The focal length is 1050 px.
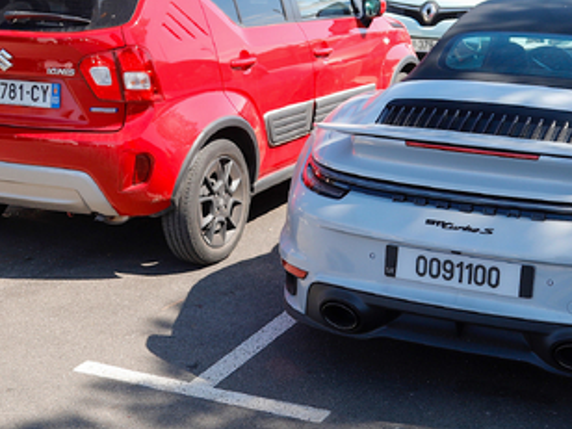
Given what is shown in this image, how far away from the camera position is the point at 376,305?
152 inches

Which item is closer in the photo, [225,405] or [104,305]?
[225,405]

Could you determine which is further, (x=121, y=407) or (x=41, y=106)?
(x=41, y=106)

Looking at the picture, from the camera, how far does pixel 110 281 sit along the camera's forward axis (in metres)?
5.49

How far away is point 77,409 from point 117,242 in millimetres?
2089

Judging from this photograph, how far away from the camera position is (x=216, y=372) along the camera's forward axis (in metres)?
4.40

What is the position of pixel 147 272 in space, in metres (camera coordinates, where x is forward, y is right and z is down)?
(5.61, -0.72, 0.30)

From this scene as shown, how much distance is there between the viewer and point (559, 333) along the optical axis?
11.7ft

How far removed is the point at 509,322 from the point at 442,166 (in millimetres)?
616

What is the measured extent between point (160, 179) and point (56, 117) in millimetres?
572

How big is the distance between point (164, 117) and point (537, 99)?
198 cm

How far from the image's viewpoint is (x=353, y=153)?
406 cm

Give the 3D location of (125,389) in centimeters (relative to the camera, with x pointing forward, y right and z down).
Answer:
(427, -63, 69)

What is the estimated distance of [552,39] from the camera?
4.53m

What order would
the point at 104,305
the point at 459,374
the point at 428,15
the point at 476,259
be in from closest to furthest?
the point at 476,259, the point at 459,374, the point at 104,305, the point at 428,15

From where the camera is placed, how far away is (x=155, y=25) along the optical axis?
5147 mm

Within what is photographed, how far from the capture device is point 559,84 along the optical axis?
13.8 feet

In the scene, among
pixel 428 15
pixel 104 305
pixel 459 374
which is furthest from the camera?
pixel 428 15

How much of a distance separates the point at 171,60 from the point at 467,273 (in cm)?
214

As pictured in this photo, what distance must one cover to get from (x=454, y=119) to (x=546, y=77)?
65 centimetres

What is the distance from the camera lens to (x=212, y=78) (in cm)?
547

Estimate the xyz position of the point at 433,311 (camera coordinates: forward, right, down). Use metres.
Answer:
(3.75, 0.53, 0.35)
